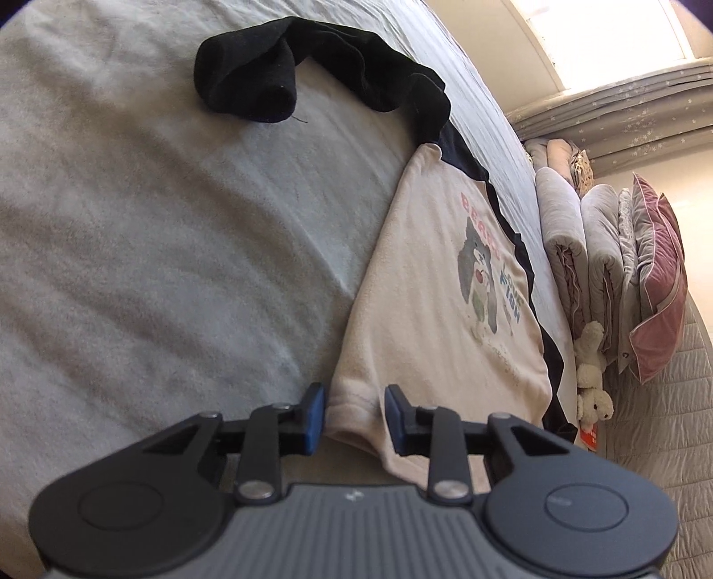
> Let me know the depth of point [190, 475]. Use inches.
Its depth is about 2.4 inches.
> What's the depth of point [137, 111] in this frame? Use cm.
It's 9.8 centimetres away.
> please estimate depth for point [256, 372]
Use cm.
That's 12.8 centimetres.
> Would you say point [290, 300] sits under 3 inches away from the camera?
No.
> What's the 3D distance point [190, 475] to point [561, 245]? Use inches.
It comes to 40.7 inches.
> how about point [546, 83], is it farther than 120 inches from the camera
No.
